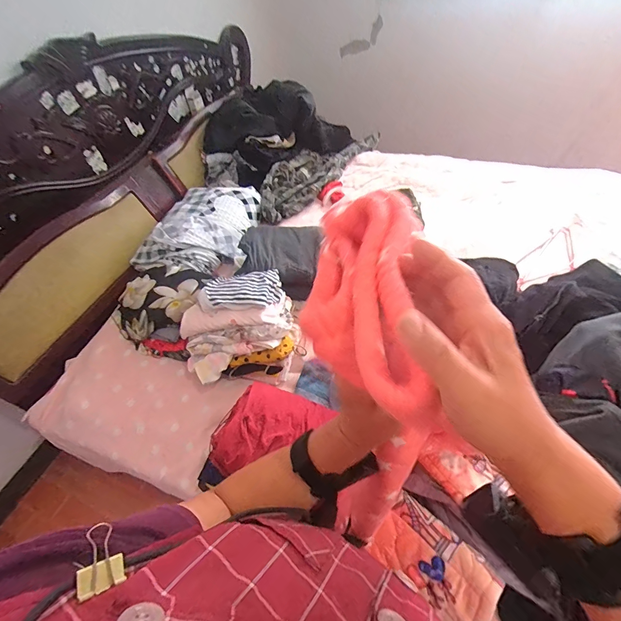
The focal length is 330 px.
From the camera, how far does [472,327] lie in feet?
0.666

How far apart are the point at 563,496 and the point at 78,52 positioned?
153.7 cm

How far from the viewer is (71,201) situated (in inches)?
50.58

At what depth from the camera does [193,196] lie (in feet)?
4.583

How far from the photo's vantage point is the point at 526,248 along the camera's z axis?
121.3 cm

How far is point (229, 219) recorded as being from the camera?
127.0 centimetres

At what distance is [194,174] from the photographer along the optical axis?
1.565 meters

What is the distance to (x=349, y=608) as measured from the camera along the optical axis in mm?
243

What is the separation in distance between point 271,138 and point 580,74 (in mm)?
1934

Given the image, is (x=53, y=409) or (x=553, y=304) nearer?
(x=553, y=304)

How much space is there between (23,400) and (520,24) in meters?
3.056

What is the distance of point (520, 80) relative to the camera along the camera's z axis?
210.1 centimetres

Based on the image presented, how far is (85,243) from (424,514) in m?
1.364

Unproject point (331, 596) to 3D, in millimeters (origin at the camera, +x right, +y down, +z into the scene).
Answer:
(15, 210, 245)

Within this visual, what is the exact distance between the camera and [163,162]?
4.588 feet

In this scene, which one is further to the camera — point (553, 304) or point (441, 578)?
point (553, 304)

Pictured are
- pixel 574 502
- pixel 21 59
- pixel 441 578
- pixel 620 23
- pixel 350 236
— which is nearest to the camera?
pixel 574 502

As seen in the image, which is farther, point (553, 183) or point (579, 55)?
point (579, 55)

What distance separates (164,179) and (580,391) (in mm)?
1561

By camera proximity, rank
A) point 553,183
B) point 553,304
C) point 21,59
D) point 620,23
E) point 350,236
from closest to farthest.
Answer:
point 350,236 < point 553,304 < point 21,59 < point 553,183 < point 620,23

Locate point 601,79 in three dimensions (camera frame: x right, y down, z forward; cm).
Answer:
(169.8, -135.1, 194.8)

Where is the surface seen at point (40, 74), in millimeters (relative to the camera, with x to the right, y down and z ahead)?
(-824, -720, 1017)

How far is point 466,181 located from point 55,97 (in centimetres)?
161.8
